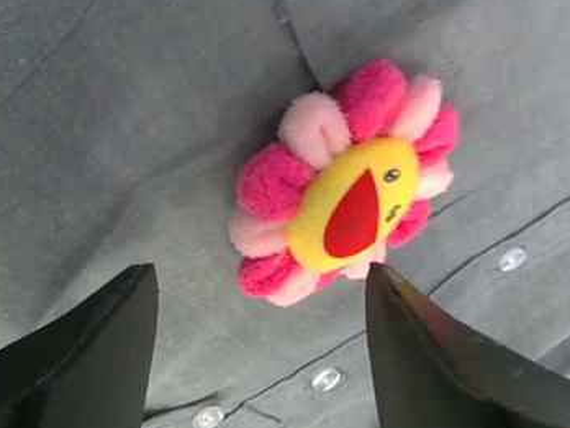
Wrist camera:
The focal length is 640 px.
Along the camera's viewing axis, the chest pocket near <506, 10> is 16.0 cm out.
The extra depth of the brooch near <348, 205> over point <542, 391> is 7.9 cm.
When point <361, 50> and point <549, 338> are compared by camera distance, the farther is point <549, 338>.
